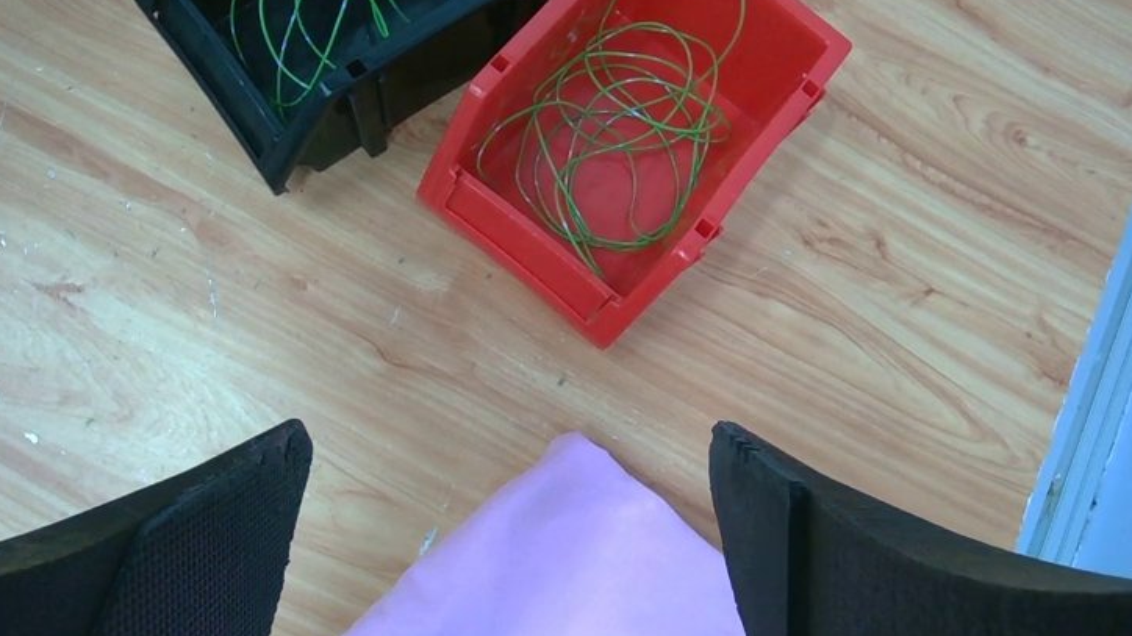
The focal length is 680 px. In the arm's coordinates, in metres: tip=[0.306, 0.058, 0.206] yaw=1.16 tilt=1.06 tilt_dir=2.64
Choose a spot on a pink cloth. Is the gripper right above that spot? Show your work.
Pink cloth: at (569, 621)
Where the gripper would land: (469, 460)
Error right in the image ≈ 0.045 m
Error up in the image ≈ -0.072 m
Image right, in the arm's axes = (cos(yaw), sin(yaw)) = (cos(1.16), sin(1.16)) = (0.399, 0.917)
Image up, in the arm's axes = (-sin(yaw), cos(yaw)) = (-0.917, 0.399)
Move = error right × image right + error up × image up = 0.045 × (0.399, 0.917) + (-0.072) × (-0.917, 0.399) = (0.084, 0.013) m
New position = tip + move = (0.306, 0.058) + (0.084, 0.013) = (0.390, 0.071) m
Length of the move = √(0.084² + 0.013²) = 0.085 m
Lined up (within 0.02 m)? 0.085 ≥ 0.02, so no
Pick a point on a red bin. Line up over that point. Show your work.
Red bin: at (538, 246)
Where the gripper would land: (469, 460)
Error right in the image ≈ 0.028 m
Error up in the image ≈ 0.097 m
Image right, in the arm's axes = (cos(yaw), sin(yaw)) = (cos(1.16), sin(1.16)) = (0.399, 0.917)
Image up, in the arm's axes = (-sin(yaw), cos(yaw)) = (-0.917, 0.399)
Move = error right × image right + error up × image up = 0.028 × (0.399, 0.917) + 0.097 × (-0.917, 0.399) = (-0.078, 0.064) m
New position = tip + move = (0.306, 0.058) + (-0.078, 0.064) = (0.228, 0.122) m
Length of the move = √((-0.078)² + 0.064²) = 0.101 m
Already lined up (within 0.02 m)? 0.101 ≥ 0.02, so no
